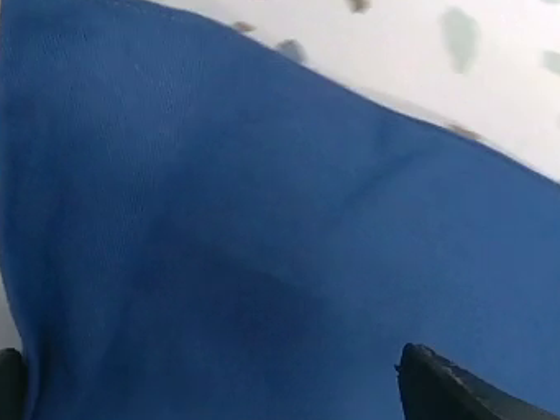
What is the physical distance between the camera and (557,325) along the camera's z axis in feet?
0.670

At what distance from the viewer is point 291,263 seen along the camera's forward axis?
0.179 m

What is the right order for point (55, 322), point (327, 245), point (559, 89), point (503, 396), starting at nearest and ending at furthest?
point (503, 396) → point (55, 322) → point (327, 245) → point (559, 89)

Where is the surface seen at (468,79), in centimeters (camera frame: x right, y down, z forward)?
(5.7, -3.9, 19.8)

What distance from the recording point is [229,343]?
6.88 inches

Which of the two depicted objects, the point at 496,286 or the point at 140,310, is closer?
the point at 140,310

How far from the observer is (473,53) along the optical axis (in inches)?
7.81

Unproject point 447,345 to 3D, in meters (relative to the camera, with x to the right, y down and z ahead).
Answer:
(0.050, 0.041, 0.194)

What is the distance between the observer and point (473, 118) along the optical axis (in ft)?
0.652

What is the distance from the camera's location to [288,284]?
179 mm

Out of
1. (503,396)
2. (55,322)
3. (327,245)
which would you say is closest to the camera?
(503,396)

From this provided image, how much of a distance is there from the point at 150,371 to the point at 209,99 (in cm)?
7.4

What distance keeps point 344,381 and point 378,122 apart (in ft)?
0.247

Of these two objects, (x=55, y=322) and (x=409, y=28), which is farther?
(x=409, y=28)

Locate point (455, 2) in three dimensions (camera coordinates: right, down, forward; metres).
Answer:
(0.052, -0.062, 0.197)

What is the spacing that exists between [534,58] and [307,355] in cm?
11.5

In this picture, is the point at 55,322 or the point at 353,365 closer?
the point at 55,322

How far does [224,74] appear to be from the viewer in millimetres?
172

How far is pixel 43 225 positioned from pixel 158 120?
40mm

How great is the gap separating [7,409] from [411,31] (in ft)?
0.487

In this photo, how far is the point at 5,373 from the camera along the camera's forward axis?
5.09 inches

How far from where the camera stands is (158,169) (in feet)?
0.547

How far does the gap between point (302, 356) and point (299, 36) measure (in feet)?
0.297
